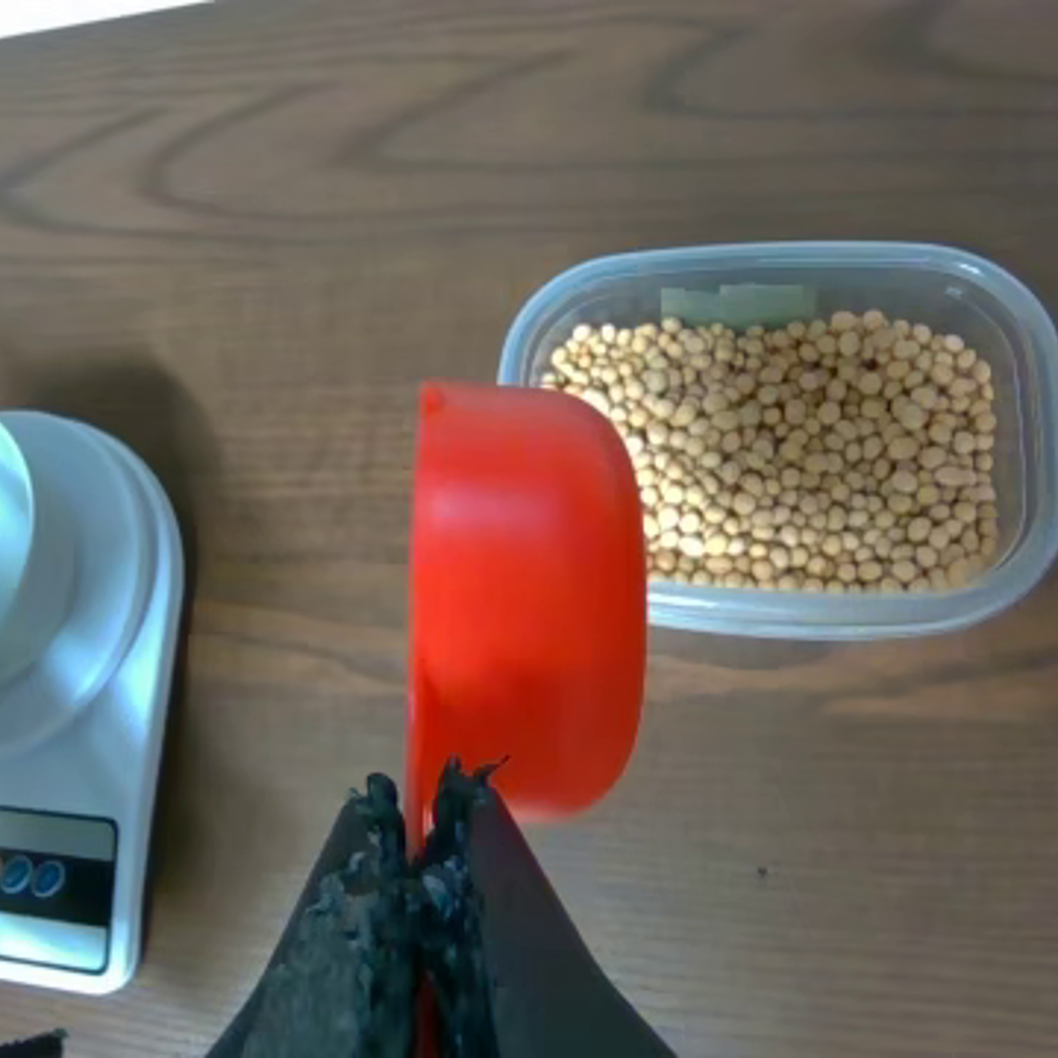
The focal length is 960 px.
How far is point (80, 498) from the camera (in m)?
0.373
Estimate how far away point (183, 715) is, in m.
0.380
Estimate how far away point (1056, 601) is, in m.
0.311
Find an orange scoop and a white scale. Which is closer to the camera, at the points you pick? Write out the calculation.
Orange scoop: pixel (530, 515), depth ≈ 10.6 cm
White scale: pixel (1, 792), depth ≈ 36.8 cm
Comparison: 10.6 < 36.8
Answer: orange scoop
